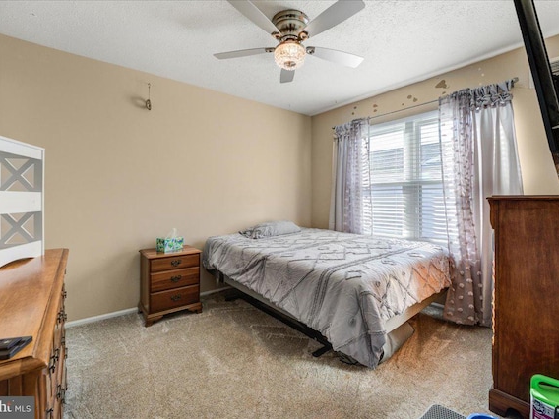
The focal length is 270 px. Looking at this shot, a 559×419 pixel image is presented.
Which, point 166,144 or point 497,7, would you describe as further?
point 166,144

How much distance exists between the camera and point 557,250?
1.28m

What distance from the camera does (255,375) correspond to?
71.4 inches

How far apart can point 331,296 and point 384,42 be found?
2.12m

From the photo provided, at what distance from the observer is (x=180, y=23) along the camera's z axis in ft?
6.83

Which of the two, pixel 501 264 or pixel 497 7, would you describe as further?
pixel 497 7

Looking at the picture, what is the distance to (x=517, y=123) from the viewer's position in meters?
2.38

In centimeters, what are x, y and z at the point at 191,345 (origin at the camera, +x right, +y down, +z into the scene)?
(-70, 108, 219)

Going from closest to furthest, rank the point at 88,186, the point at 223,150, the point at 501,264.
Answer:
the point at 501,264, the point at 88,186, the point at 223,150

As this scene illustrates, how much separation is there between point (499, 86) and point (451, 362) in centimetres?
234

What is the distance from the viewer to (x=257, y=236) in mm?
3252

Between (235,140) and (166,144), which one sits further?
(235,140)

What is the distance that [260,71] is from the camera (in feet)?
9.39

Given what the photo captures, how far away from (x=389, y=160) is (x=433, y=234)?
1.01 metres

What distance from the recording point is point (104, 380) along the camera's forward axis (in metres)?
1.77

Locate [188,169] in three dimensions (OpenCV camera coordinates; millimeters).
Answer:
(-1057, -462, 3197)

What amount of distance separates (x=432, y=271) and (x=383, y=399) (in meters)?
1.20

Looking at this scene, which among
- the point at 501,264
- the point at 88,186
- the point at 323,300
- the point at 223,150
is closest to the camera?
the point at 501,264

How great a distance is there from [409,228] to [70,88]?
146 inches

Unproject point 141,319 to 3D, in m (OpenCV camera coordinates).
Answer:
(-1.34, 1.07, 2.68)

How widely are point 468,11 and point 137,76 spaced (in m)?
2.95

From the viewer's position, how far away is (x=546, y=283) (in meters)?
1.30

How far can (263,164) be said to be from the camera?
387 centimetres
